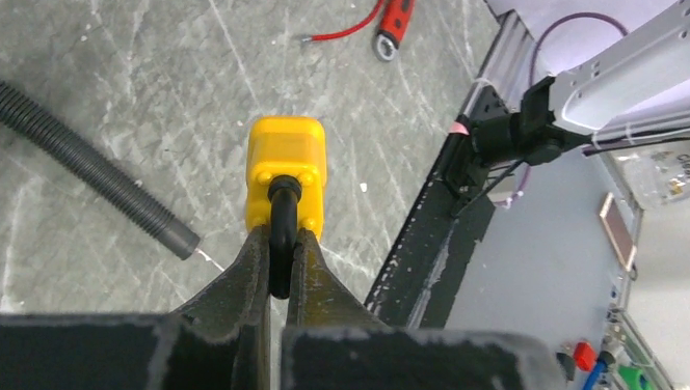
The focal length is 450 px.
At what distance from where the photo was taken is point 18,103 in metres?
0.281

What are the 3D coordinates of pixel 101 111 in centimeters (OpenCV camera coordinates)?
(-19.1, -6.6, 33.4)

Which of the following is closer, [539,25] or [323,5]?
[323,5]

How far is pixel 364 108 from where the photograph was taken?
0.521 metres

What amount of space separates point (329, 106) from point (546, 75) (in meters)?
0.526

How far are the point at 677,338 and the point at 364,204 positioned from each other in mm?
1709

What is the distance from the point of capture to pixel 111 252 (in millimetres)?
328

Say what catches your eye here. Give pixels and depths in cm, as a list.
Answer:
- yellow padlock [287, 169]: 13.9 cm

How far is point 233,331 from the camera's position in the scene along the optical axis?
0.068 metres

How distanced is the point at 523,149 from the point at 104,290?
1.615 ft

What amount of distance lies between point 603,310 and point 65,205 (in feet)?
2.915

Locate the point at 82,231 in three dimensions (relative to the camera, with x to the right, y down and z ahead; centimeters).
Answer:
(-19.4, 2.7, 31.6)

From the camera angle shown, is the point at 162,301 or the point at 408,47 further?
the point at 408,47

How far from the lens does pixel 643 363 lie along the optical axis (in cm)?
90.8

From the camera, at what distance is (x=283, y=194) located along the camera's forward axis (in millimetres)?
134

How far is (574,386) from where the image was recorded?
2.451 ft

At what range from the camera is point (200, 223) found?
1.235 ft

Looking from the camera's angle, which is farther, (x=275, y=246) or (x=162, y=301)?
(x=162, y=301)
